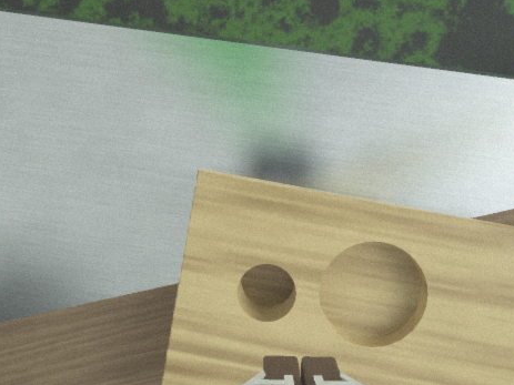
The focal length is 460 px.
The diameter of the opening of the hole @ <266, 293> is 0.9 inches.
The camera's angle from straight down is 4 deg.
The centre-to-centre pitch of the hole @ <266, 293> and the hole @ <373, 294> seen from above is 1.5 inches.
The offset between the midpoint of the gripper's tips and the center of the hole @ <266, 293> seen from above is 0.5 inches.
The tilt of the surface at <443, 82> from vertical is 90 deg.
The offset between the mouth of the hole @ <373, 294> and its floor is 0.3 inches.
